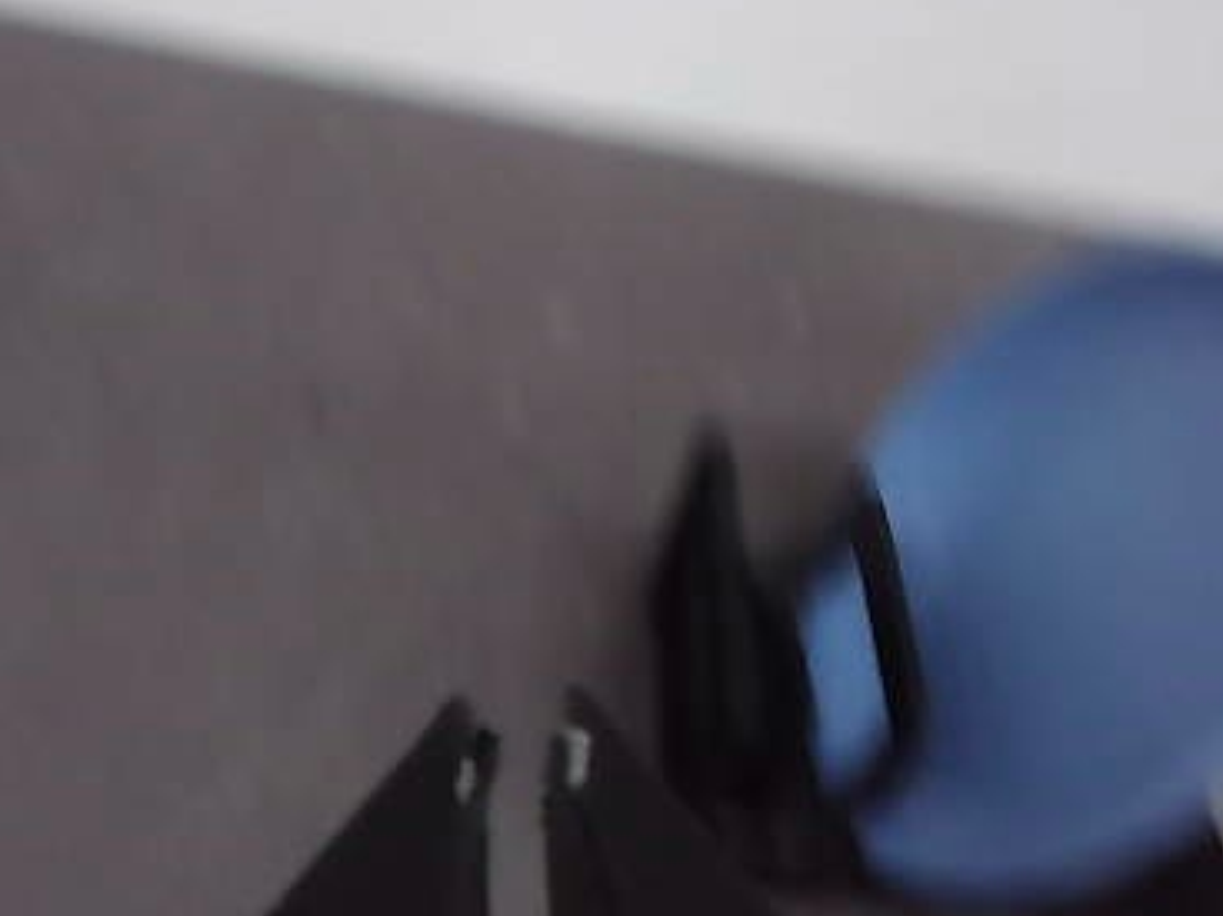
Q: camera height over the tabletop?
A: ~14.5 in.
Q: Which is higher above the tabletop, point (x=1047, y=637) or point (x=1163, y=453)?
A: Point (x=1163, y=453).
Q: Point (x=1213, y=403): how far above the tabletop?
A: ~5.9 in.
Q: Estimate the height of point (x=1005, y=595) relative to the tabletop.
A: ~2.7 in.
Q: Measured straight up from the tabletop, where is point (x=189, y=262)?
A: ~0.0 in.
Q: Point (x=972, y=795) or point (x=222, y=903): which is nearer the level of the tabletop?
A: Point (x=222, y=903).
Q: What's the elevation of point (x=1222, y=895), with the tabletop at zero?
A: ~1.1 in.
